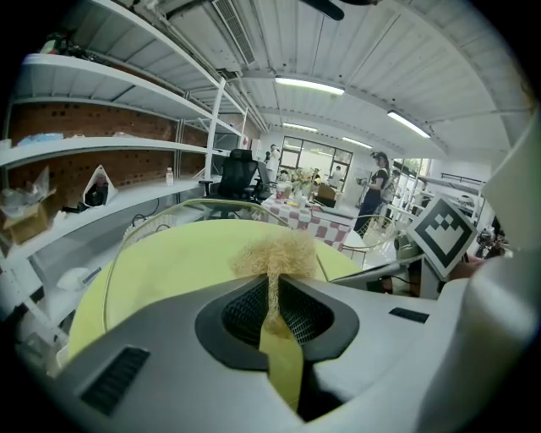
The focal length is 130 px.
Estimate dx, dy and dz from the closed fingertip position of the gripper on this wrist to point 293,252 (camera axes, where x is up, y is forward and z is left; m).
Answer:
(0.019, -0.006, -0.011)

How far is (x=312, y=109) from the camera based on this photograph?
3.17 m

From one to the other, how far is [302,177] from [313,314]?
942mm

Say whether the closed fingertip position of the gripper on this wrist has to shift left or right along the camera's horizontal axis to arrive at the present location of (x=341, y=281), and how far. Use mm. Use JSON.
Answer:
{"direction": "right", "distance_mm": 88}

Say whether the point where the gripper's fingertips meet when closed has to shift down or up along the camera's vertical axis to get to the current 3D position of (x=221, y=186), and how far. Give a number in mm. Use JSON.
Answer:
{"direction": "up", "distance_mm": 402}

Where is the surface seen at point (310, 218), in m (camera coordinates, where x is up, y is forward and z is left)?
(-0.048, 0.819, -0.262)

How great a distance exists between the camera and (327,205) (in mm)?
1132

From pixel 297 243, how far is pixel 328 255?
0.967 ft

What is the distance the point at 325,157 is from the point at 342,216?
5.03m

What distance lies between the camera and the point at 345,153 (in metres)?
4.69

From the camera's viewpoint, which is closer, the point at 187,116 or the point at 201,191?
the point at 187,116

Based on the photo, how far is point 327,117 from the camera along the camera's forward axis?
337.3 centimetres

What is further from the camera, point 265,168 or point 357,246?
point 265,168

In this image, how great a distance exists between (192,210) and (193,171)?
2.815 ft

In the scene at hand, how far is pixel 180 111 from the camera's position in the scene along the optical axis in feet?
3.28

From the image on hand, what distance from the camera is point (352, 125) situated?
334.3 cm

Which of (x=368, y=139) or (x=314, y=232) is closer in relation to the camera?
(x=314, y=232)

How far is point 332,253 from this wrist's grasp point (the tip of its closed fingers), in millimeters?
313

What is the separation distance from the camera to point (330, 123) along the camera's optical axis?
353.8cm

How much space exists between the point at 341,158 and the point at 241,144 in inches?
172.98

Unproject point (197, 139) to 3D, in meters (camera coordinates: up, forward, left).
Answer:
(1.265, 1.904, 1.303)

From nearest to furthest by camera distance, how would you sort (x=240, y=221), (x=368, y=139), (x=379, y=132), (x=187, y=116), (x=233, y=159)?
(x=240, y=221)
(x=187, y=116)
(x=233, y=159)
(x=379, y=132)
(x=368, y=139)

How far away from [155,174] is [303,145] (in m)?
5.09

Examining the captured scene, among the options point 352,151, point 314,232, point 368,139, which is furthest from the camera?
point 352,151

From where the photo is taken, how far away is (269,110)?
3.67m

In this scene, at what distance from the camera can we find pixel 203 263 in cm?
23.3

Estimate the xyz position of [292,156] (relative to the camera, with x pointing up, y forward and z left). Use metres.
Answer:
(2.335, 5.096, -0.924)
